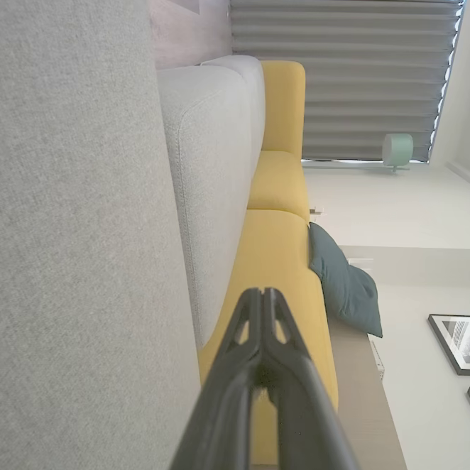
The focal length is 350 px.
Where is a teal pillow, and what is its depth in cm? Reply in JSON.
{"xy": [345, 282], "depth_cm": 140.0}
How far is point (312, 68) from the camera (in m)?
3.263
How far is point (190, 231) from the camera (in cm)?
64.5
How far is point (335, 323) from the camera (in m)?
1.432
